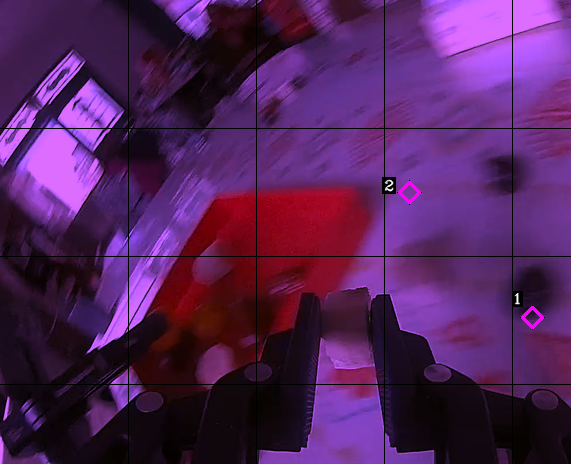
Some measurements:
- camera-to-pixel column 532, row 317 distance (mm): 145
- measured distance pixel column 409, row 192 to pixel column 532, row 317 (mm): 144
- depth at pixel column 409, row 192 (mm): 265
